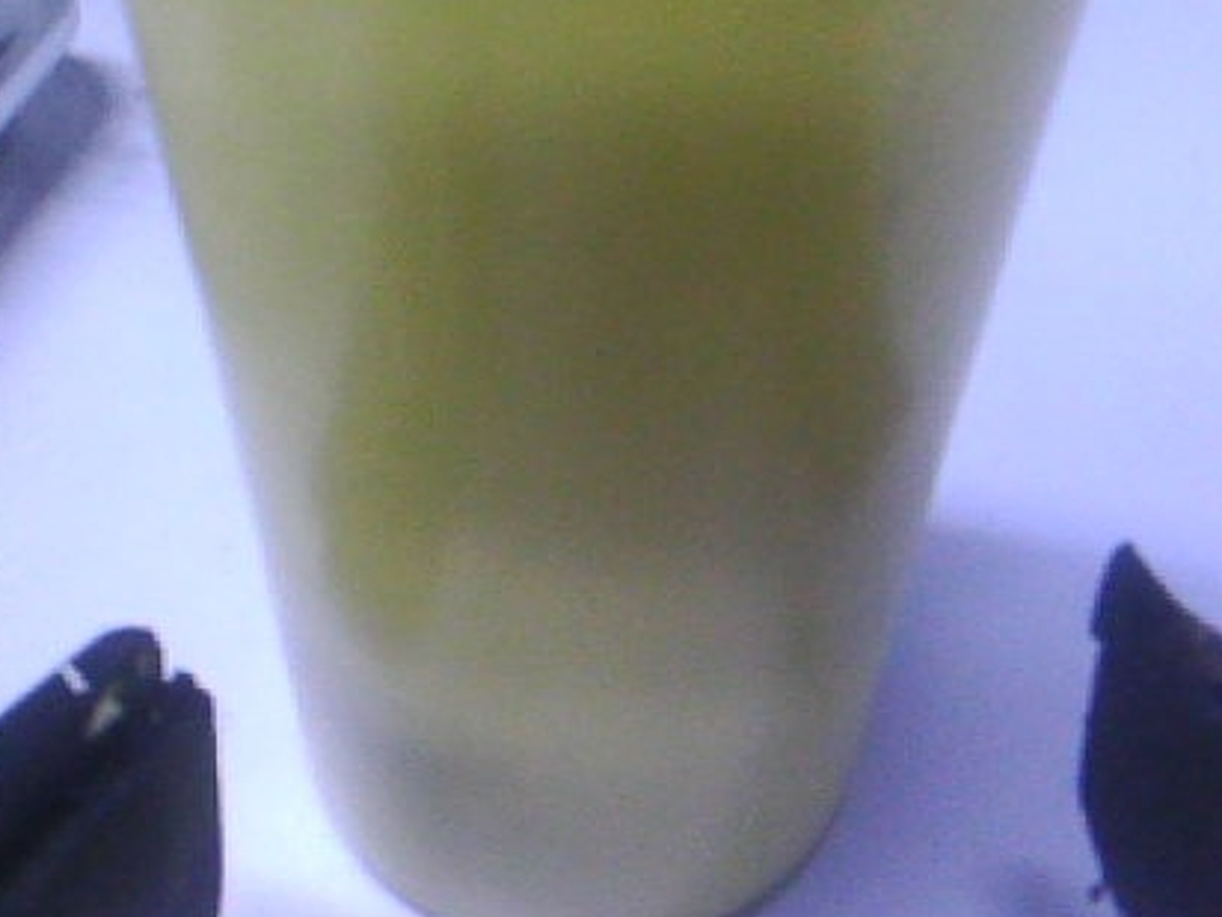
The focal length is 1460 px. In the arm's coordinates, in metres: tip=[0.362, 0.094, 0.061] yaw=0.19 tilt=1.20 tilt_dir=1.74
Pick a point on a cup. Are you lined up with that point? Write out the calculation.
Cup: pixel (603, 1)
Spot straight below the gripper: (649, 723)
Offset right in the picture ≈ -0.005 m
Offset up in the picture ≈ -0.003 m
Picture right, in the arm's axes = (cos(yaw), sin(yaw)) = (cos(0.19), sin(0.19)) = (0.982, 0.189)
Picture up, in the arm's axes = (-sin(yaw), cos(yaw)) = (-0.189, 0.982)
Move = offset right × picture right + offset up × picture up = -0.005 × (0.982, 0.189) + (-0.003) × (-0.189, 0.982) = (-0.004, -0.004) m
Target = tip + move = (0.362, 0.094) + (-0.004, -0.004) = (0.358, 0.090) m
Distance to move = √((-0.004)² + (-0.004)²) = 0.006 m
Lined up (within 0.02 m)? 0.006 < 0.02, so yes
